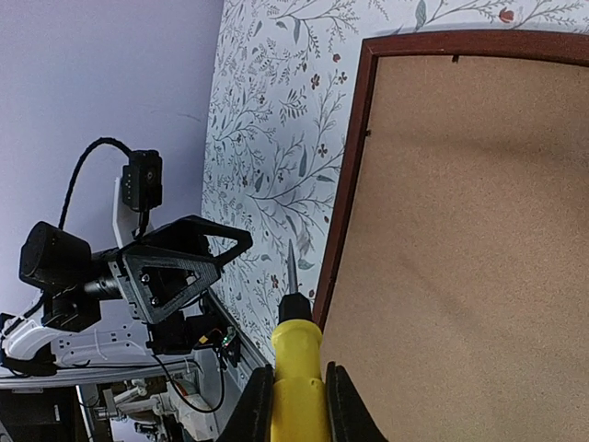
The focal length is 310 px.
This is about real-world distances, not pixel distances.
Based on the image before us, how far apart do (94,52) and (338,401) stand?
76.5cm

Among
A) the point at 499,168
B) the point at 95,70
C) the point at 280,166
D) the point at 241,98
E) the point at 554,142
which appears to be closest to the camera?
the point at 554,142

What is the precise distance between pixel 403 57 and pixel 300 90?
0.510ft

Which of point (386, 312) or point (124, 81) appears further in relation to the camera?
point (124, 81)

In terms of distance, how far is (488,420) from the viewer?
0.493 feet

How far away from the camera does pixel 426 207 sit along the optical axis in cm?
20.1

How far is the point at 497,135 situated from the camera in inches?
6.04

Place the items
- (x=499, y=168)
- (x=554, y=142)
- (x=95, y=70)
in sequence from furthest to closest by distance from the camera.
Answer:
(x=95, y=70)
(x=499, y=168)
(x=554, y=142)

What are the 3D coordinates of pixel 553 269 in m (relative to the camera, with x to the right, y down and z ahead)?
(0.137, 0.027, 0.127)

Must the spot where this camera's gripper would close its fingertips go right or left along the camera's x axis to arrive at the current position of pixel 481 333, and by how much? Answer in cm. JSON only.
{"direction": "right", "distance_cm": 11.4}

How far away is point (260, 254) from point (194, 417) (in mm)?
613

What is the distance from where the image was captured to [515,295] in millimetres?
146

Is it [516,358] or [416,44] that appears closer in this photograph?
[516,358]

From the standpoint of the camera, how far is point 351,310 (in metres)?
0.27

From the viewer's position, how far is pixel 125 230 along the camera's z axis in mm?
255

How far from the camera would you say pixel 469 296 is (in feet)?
0.57

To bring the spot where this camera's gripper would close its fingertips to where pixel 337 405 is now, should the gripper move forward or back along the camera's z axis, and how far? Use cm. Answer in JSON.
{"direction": "back", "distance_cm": 2.3}

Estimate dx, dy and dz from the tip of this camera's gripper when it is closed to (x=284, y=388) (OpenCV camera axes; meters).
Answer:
(-0.005, -0.004, -0.011)

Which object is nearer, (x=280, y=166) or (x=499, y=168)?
(x=499, y=168)

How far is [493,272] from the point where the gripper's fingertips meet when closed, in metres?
0.13

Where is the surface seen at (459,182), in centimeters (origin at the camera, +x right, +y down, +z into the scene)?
(10.3, -2.3, 17.8)

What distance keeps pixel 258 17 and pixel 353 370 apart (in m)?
0.51

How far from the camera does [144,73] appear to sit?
0.60 meters

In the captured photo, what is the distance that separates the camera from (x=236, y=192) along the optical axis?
50.1 cm

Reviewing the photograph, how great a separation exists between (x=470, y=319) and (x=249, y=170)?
362 millimetres

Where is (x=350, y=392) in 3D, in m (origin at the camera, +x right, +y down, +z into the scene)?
(0.014, 0.046, 0.074)

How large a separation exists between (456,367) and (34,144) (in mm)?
791
